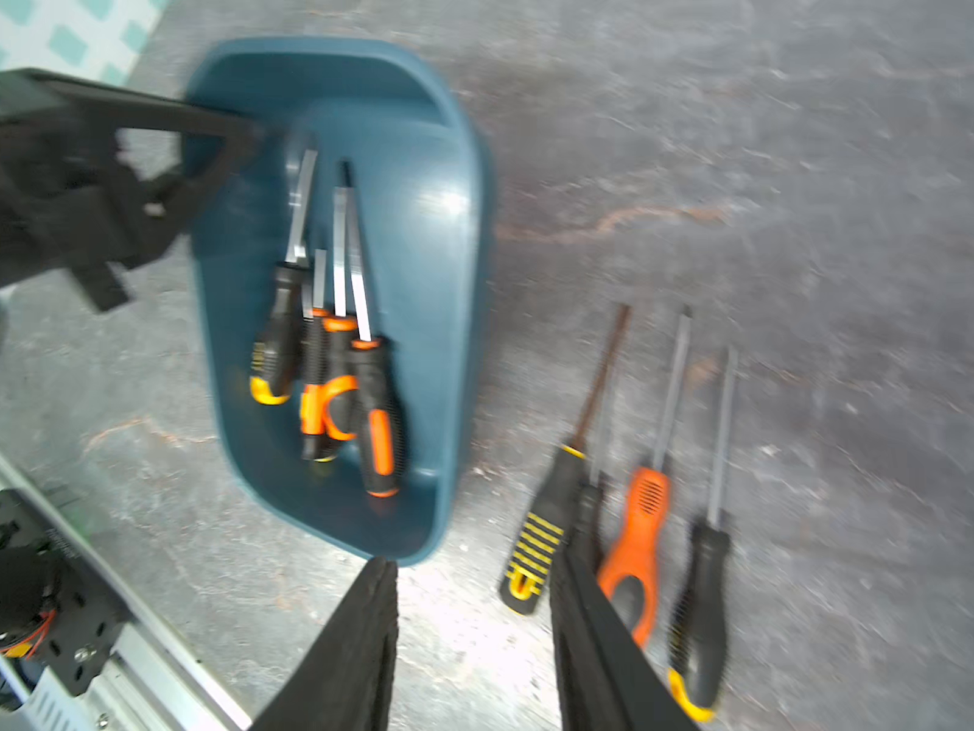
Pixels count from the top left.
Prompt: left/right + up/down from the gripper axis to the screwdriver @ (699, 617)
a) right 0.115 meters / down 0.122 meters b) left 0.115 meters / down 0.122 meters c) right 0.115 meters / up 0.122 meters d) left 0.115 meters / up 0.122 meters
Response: a) right 0.115 meters / down 0.122 meters

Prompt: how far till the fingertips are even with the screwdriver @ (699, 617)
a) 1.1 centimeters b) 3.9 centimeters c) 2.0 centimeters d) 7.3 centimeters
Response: d) 7.3 centimeters

